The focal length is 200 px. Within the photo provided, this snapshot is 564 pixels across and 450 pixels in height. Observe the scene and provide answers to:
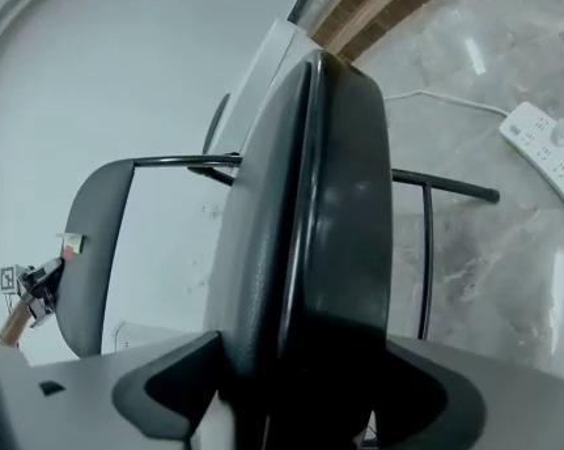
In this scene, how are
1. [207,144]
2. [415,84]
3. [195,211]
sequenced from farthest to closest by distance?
[195,211], [207,144], [415,84]

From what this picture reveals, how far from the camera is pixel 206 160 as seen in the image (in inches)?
13.62

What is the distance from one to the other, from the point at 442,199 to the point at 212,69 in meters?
1.375

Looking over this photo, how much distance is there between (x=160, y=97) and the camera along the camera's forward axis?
0.926 meters

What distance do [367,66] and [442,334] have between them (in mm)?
1104

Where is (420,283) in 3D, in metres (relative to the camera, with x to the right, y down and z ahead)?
(0.319, 0.130, 0.385)

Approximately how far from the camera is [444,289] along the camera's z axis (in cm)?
31.7

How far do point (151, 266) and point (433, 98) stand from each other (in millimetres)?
1318

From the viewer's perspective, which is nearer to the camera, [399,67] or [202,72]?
[399,67]

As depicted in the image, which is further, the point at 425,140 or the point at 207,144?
the point at 207,144

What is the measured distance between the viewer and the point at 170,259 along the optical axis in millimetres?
929

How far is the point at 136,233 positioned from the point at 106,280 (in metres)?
0.665

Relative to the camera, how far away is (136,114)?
0.879 meters

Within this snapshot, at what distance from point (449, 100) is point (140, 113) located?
4.411 ft

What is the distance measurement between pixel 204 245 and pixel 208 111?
0.755 m

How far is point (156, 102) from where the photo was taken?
918 mm

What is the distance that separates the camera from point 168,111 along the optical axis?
945 millimetres

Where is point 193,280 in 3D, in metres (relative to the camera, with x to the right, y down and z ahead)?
(-0.468, 0.287, 0.964)

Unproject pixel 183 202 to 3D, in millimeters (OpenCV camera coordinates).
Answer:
(-507, -122, 969)

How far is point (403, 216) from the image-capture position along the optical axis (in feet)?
1.525

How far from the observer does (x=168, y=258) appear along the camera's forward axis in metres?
0.925

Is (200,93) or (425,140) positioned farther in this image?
(200,93)

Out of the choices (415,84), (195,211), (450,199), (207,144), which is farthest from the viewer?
(195,211)
